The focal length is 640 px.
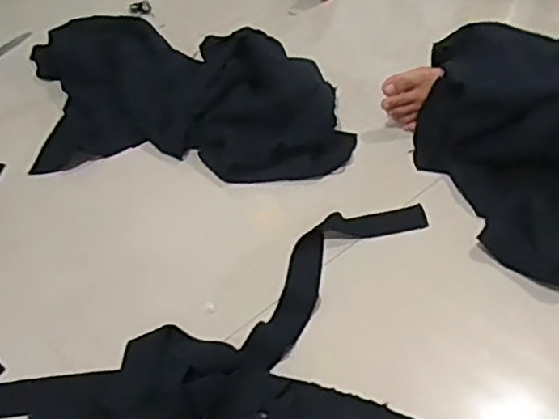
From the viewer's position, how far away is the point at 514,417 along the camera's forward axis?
2.136 ft

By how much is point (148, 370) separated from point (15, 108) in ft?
2.029

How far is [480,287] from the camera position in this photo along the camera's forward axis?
78.3 centimetres

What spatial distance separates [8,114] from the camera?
1074 mm

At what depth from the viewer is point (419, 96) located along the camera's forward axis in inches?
39.49

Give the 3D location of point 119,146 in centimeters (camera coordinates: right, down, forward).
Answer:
(-25.3, -9.9, 100.3)

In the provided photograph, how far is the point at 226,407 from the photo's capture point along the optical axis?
2.105 ft

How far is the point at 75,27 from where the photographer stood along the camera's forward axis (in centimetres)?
125.4

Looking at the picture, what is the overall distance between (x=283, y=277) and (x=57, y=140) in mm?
468

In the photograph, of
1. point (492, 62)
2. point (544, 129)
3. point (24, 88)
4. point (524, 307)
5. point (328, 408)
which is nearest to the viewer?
point (328, 408)

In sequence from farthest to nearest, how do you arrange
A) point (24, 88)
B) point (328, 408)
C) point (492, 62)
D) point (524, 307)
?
point (24, 88) > point (492, 62) > point (524, 307) > point (328, 408)

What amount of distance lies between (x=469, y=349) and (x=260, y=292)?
0.818 feet

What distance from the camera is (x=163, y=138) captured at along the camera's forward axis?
1.000 m

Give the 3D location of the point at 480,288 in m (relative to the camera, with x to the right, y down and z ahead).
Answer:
(0.248, 0.097, 0.781)

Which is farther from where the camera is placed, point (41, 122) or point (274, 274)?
point (41, 122)

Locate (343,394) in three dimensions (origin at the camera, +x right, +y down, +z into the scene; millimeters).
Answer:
(68, 195, 672)

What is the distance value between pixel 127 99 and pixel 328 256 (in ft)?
1.507

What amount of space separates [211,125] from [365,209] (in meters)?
0.263

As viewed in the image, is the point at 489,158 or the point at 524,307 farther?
the point at 489,158

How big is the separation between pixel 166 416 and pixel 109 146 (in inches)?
20.10

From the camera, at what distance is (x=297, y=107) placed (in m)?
0.947

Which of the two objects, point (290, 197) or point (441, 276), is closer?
point (441, 276)

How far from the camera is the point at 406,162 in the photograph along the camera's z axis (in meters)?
0.974
